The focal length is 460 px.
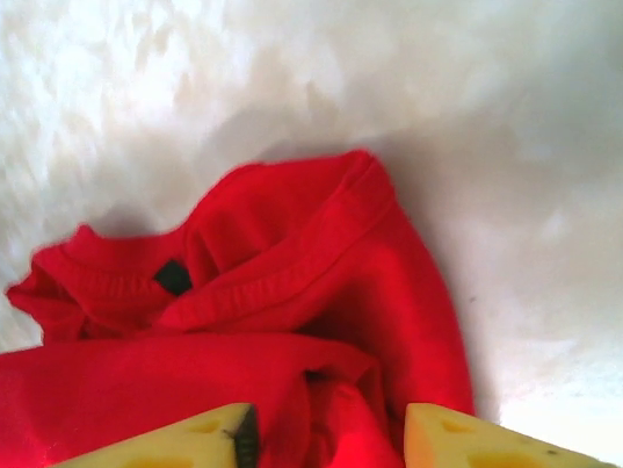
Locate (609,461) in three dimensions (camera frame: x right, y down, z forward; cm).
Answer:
(8.3, 6.3, 12.1)

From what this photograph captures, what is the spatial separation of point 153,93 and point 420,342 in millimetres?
132

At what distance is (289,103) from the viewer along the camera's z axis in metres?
0.14

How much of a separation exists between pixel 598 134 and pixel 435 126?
3.7 cm

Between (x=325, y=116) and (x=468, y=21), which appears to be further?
(x=325, y=116)

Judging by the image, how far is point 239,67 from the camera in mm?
149

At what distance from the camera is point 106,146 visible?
0.20m

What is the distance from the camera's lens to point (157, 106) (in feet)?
0.58

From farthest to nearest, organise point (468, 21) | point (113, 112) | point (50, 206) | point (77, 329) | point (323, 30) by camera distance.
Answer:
point (50, 206) > point (77, 329) > point (113, 112) > point (323, 30) > point (468, 21)

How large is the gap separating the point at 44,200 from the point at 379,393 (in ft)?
0.70

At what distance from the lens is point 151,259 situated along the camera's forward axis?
0.625 feet

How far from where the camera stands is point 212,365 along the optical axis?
0.420ft

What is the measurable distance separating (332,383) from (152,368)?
0.188ft

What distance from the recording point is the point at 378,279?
0.401ft

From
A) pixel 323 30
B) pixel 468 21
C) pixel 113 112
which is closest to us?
pixel 468 21

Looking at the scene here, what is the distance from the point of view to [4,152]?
0.26 metres

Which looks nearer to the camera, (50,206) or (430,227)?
(430,227)

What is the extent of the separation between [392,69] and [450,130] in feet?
0.07

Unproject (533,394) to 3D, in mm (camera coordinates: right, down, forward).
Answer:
(64, 46, 127)

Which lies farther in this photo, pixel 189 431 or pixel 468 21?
pixel 468 21

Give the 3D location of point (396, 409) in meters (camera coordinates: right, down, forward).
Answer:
(0.025, 0.052, 0.133)

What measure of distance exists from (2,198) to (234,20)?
214 mm

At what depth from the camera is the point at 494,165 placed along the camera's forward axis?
114 millimetres
